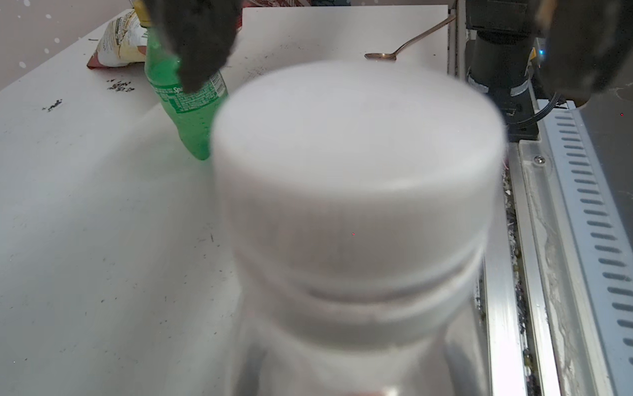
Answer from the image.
Depth-wise, which is further back, the spoon located at (409, 43) or the spot at pixel (502, 362)?
Answer: the spoon located at (409, 43)
Depth-wise, which is further back, the spot at pixel (146, 108) or the spot at pixel (523, 95)?
Answer: the spot at pixel (146, 108)
Depth-wise, which is further back, the spot at pixel (201, 266) or the spot at pixel (25, 248)?
Answer: the spot at pixel (25, 248)
